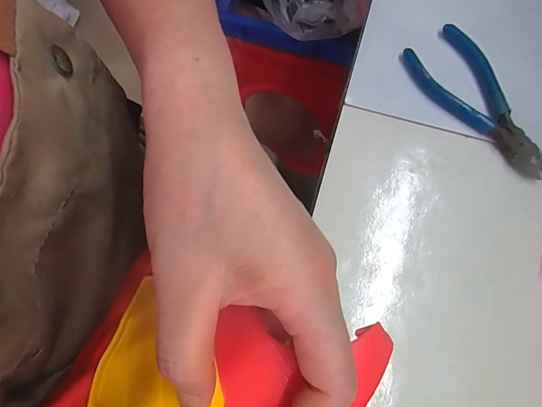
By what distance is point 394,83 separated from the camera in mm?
272

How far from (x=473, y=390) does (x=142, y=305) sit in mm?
199

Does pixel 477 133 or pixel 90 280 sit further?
pixel 477 133

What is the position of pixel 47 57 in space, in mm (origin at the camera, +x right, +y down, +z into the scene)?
(-92, -60, 157)

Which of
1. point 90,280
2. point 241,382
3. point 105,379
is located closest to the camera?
point 241,382

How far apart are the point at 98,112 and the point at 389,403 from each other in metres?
0.230

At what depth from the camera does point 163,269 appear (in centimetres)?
13.0

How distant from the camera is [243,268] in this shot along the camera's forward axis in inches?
4.96

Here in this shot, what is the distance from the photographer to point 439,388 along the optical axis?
0.212m

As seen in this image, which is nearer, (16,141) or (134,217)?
(16,141)

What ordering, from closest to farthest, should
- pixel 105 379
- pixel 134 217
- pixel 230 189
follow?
pixel 230 189
pixel 105 379
pixel 134 217

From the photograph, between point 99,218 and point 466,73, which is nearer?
point 99,218

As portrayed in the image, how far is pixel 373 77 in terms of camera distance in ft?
0.906

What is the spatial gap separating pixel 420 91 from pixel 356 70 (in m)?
0.049

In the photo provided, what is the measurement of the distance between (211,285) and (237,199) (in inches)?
1.26

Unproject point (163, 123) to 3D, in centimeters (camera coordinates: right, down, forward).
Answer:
(-3.8, -2.8, 13.2)

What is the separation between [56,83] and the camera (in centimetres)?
15.8

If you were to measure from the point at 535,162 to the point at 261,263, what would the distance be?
22.7 centimetres

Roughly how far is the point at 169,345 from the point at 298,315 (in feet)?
0.157

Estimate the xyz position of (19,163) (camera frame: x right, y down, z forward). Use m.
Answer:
(-0.093, -0.014, 0.138)

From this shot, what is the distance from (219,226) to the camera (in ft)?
0.407

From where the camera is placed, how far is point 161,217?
0.422 feet

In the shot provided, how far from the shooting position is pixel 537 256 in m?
0.234
